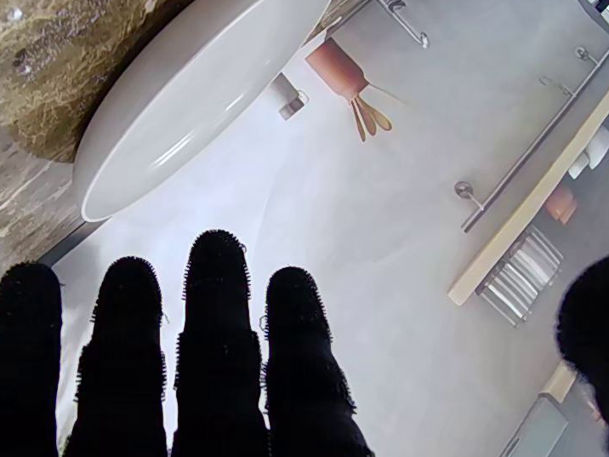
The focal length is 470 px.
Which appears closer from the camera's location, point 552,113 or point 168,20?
point 168,20

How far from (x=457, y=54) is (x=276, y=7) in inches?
25.91

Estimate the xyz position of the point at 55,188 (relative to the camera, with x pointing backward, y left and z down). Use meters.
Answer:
(-0.343, 0.196, -0.033)

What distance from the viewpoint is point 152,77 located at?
0.793 feet

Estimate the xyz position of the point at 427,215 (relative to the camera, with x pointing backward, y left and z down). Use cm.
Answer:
(-78.7, -18.9, -1.9)

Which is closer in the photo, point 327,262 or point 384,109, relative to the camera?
point 327,262

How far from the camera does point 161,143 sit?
0.37m

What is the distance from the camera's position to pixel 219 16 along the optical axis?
245 millimetres

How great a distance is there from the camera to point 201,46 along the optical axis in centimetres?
23.9

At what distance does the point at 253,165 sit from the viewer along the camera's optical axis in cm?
70.6

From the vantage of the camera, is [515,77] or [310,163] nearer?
[310,163]

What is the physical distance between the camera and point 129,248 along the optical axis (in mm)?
604

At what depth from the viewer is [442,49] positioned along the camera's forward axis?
890 mm

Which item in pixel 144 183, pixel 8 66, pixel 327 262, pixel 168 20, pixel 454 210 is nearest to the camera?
pixel 8 66

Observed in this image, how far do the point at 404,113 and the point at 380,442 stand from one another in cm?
51.9

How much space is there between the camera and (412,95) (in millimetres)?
840

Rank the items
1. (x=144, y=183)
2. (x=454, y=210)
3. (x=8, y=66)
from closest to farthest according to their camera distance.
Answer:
1. (x=8, y=66)
2. (x=144, y=183)
3. (x=454, y=210)

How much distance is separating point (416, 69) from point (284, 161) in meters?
0.31

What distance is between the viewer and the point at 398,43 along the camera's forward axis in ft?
2.82

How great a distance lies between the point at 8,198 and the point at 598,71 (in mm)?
1080

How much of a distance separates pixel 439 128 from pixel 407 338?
1.175 ft

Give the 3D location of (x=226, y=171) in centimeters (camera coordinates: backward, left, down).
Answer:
(-68.7, 11.7, -8.5)

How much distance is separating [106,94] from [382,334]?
542mm
